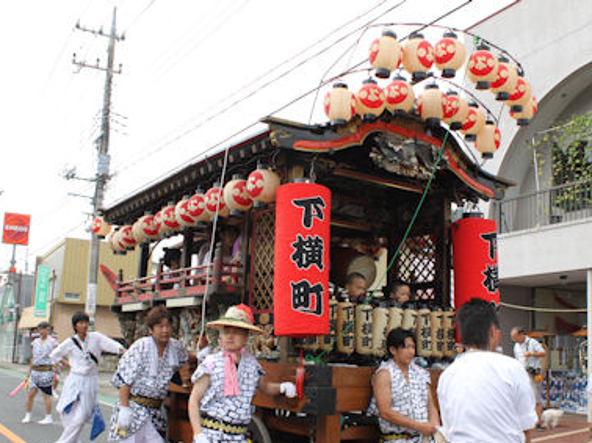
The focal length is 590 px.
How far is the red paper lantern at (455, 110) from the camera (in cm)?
593.0
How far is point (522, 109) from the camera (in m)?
6.656
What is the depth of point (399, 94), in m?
5.527
